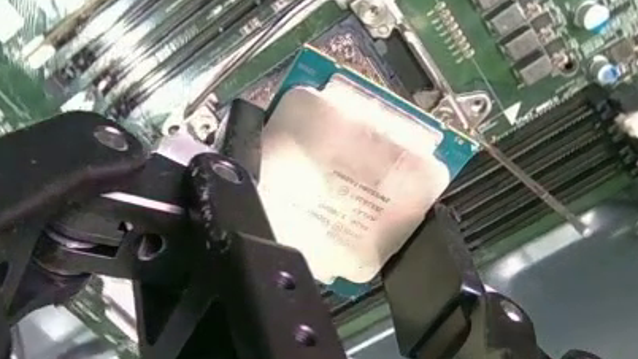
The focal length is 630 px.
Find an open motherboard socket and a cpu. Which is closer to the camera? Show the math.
Open motherboard socket: at (346, 43), depth: about 21.4 cm
Cpu: at (346, 181), depth: about 14.2 cm
Compare the depths: 14.2 < 21.4
Closer: cpu
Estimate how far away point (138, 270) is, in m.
0.106
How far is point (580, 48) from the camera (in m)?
0.215
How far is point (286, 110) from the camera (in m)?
0.135
